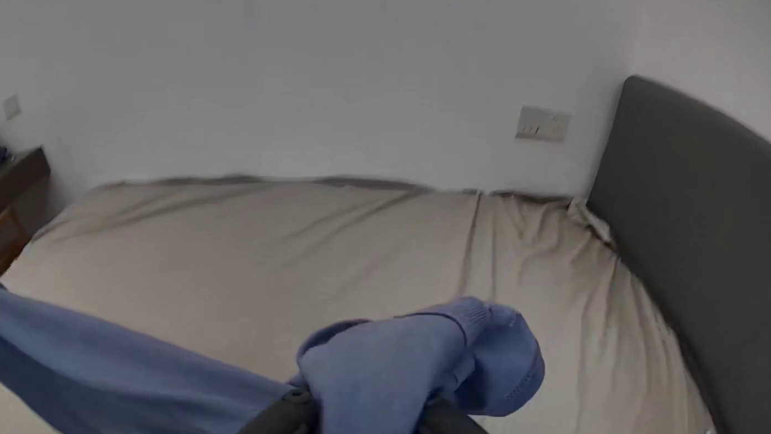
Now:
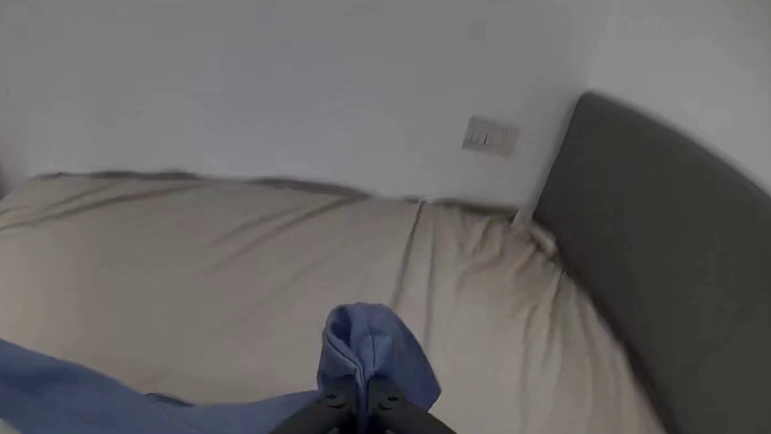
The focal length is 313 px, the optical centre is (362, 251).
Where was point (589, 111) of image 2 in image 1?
[635, 96]
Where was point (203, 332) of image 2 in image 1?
[281, 325]
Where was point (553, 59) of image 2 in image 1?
[595, 45]
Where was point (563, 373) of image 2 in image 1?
[619, 358]
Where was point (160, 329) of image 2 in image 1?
[238, 323]
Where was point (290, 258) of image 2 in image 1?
[358, 253]
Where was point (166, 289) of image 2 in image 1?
[242, 286]
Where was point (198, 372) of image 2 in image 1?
[278, 362]
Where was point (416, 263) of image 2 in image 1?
[478, 254]
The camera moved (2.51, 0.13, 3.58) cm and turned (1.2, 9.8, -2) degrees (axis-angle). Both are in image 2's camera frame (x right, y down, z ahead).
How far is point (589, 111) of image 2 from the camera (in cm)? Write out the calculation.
Same point in image 1: (635, 96)
Lens distortion: too large to triangulate
Estimated depth ≈ 69.3 cm
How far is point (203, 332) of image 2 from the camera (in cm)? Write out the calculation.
Same point in image 1: (281, 325)
Lens distortion: too large to triangulate
Estimated depth ≈ 46.6 cm
